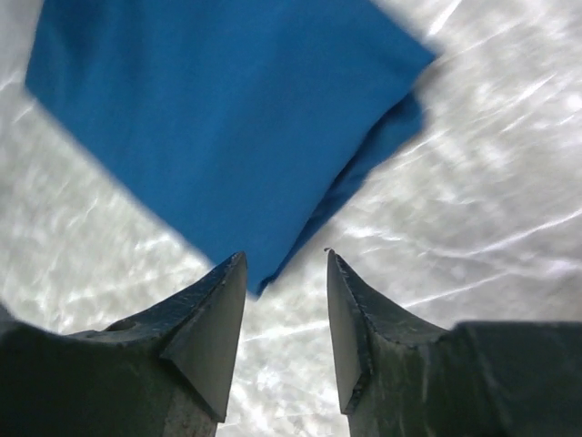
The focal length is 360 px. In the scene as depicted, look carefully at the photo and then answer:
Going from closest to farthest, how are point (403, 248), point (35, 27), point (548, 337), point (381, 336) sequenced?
point (548, 337) < point (381, 336) < point (403, 248) < point (35, 27)

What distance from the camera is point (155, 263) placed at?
0.310 metres

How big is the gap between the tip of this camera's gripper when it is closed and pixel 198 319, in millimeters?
69

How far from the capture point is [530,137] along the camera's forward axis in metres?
0.204

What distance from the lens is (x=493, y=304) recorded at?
9.14 inches

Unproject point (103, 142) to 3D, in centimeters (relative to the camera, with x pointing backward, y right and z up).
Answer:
(-29.4, -16.2, 6.1)

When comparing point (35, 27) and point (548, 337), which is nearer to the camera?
point (548, 337)

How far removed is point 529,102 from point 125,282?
33.9 cm

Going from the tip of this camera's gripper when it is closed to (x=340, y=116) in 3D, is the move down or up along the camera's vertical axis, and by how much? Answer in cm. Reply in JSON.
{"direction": "up", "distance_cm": 8.3}

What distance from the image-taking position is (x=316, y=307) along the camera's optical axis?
0.892 ft

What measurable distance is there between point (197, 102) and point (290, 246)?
0.123m

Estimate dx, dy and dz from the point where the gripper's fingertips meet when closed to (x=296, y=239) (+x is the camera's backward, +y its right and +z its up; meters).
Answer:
(-0.110, 0.004, 0.002)

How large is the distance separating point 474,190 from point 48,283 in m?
0.397

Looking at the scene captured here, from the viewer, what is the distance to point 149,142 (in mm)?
281

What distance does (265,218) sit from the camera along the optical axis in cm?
26.4

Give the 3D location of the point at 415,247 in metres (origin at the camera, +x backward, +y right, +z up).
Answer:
(-0.239, 0.078, -0.020)

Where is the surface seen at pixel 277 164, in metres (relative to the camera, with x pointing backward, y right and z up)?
(-0.251, -0.014, 0.036)

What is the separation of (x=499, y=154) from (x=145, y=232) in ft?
0.892

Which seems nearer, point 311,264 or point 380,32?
point 380,32

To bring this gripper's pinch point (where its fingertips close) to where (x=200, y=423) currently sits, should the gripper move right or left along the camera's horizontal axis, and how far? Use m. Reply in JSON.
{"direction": "left", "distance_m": 0.018}

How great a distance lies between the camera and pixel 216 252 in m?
0.283

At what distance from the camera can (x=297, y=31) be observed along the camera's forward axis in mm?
220

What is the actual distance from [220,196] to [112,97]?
0.391ft

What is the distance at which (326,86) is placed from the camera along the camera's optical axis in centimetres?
22.7

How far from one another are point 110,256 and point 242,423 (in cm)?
19.4

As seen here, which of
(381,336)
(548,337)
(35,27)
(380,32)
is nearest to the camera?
(548,337)

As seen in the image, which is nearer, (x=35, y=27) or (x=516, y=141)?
(x=516, y=141)
